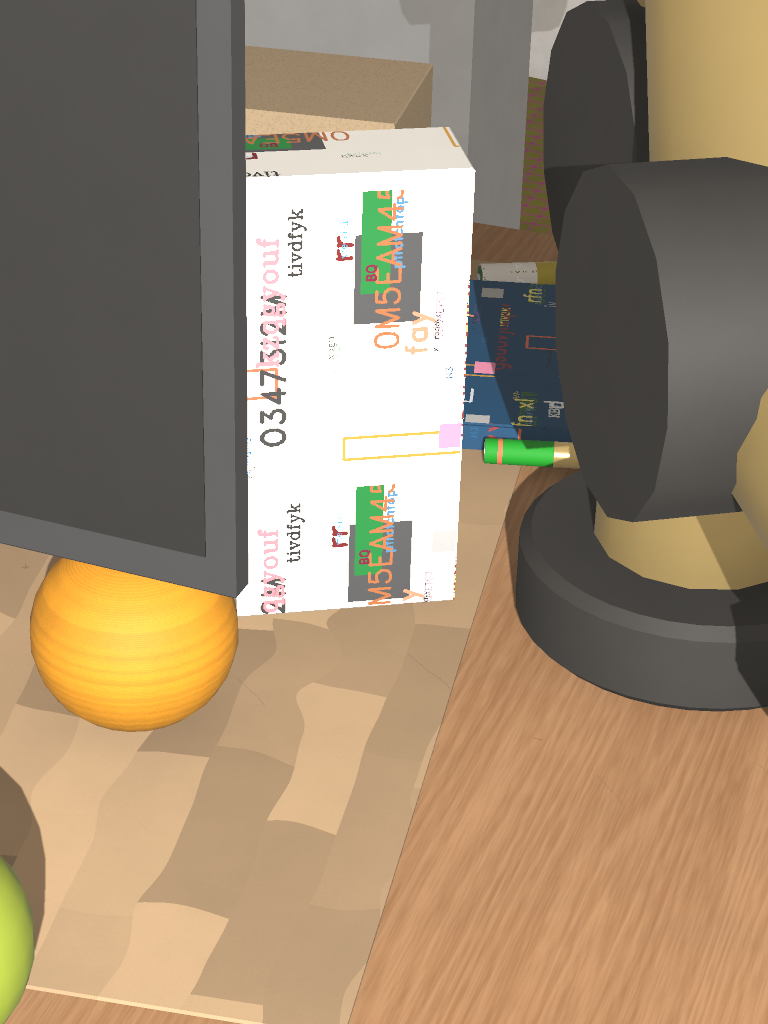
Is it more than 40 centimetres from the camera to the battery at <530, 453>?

Yep

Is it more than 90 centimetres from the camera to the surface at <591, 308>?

Nope

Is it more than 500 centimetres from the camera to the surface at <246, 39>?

Nope

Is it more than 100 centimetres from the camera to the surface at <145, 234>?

Nope

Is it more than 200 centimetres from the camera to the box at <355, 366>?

Nope

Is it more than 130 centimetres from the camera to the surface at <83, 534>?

Nope

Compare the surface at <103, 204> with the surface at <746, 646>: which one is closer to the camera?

The surface at <103, 204>

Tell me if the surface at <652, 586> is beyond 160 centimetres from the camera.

Nope

